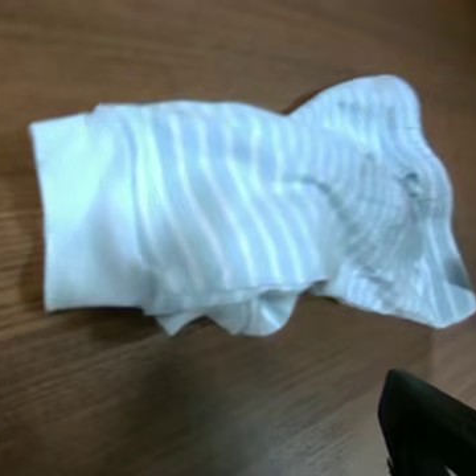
To bring the tool in line with the pale striped garment at x=226, y=205, nudge it right.
The up/down offset of the pale striped garment at x=226, y=205 from the tool axis, in the gripper's frame, is 0.5 inches up.
The pale striped garment at x=226, y=205 lies ahead of the gripper tips, along the gripper axis, by 3.0 inches.
